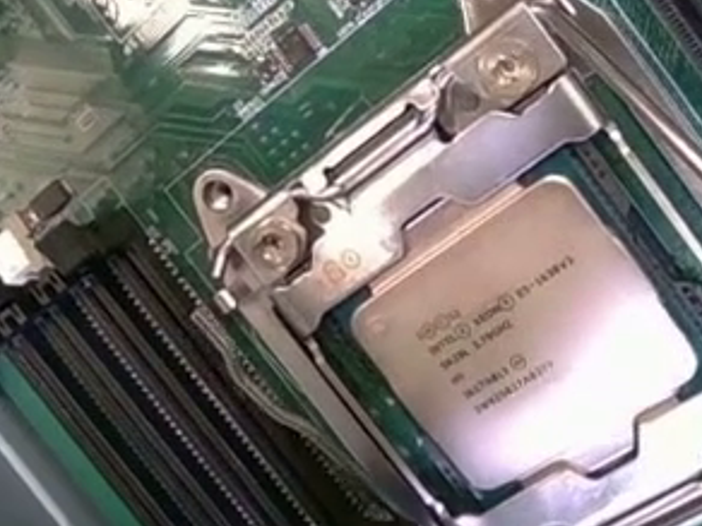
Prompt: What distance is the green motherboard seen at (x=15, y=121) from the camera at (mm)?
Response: 170 millimetres.

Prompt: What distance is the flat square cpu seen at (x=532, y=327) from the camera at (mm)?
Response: 149 millimetres.

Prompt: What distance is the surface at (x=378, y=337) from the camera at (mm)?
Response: 156 millimetres.

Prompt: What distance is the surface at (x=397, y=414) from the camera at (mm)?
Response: 162 millimetres.

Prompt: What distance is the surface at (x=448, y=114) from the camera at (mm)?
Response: 147 millimetres.

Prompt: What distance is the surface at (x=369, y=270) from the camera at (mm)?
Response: 153 millimetres.

